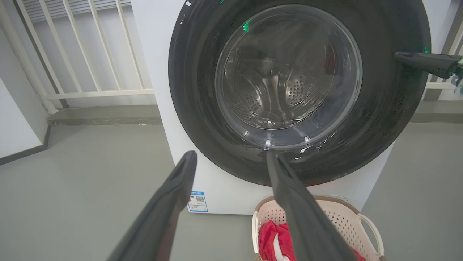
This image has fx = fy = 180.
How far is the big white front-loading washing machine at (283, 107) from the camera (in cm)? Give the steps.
Physical span ≈ 54.1 cm
Endpoints: (158, 107), (415, 107)
Apparent span = 415 − 158 = 257 px
Distance from the camera = focal length × physical span ÷ apparent span = 180 × 54.1 ÷ 257 = 37.9 cm
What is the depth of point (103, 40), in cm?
112.9
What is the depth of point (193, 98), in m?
0.39
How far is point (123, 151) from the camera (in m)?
1.03
